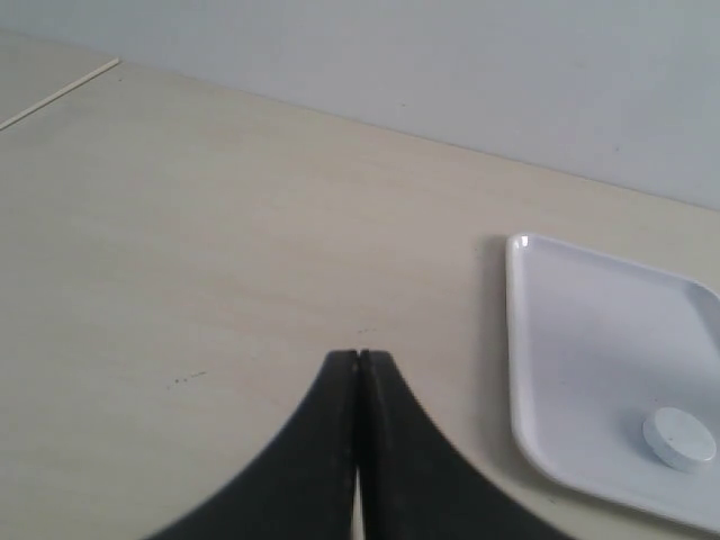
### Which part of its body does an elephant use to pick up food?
Its trunk

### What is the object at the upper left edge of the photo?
It is a long, thin, pale strip that looks like a stick.

### closer one? the point at column 699, row 189 / the point at column 692, row 353
the point at column 692, row 353

### Distance between the point at column 200, row 273 and the bottle cap @ column 677, row 437 please
13.3 in

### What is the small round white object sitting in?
A shallow tray

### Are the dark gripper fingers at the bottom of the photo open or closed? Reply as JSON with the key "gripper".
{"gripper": "closed"}

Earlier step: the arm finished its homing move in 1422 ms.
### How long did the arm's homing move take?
The homing move took 1422 ms.

### distance from camera to the bottle cap @ column 677, row 437?
13.9 in

